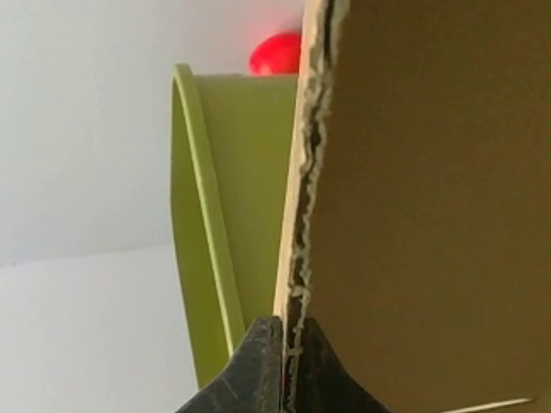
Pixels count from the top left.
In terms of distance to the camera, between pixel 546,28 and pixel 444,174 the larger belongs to pixel 444,174.
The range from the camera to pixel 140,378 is 893 mm.
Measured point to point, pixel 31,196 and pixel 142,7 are 316 mm apart.
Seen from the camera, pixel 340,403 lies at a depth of 92 mm.
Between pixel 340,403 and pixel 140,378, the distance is 848 mm.
